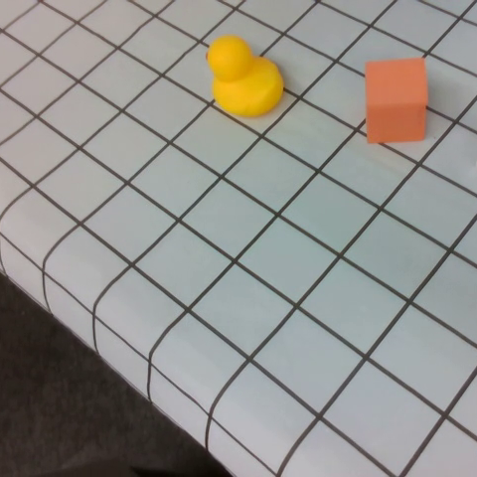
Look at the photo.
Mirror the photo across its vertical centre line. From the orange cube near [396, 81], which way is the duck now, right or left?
right
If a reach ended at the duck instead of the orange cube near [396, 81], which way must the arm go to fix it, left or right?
right
